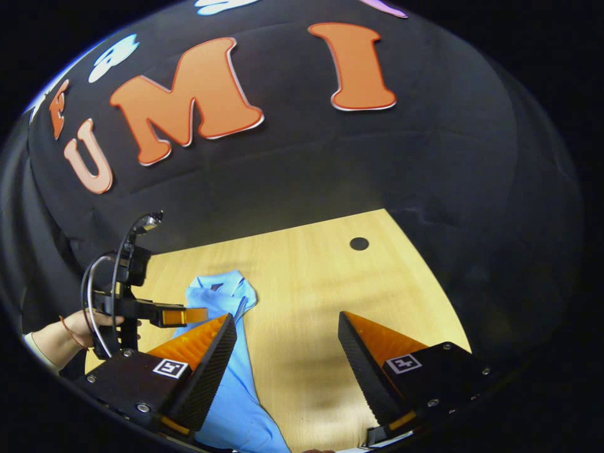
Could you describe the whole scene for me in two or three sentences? A blue collared shirt lies on a light wooden table, seen through a wide fisheye lens. Two orange-and-black gripper jaws reach in from the bottom, and a hand with another gripper device is at the left. Behind the table is a black cloth backdrop decorated with large letters, many of them orange.
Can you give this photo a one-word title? Laundry
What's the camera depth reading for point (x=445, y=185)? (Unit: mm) It's roughly 504mm from the lens.
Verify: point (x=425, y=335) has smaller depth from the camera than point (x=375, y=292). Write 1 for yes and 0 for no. 1
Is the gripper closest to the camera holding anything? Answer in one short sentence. No, its two jaws are open with nothing held between them.
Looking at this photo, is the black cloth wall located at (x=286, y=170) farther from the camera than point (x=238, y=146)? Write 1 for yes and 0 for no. 1
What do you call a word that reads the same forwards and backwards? A palindrome
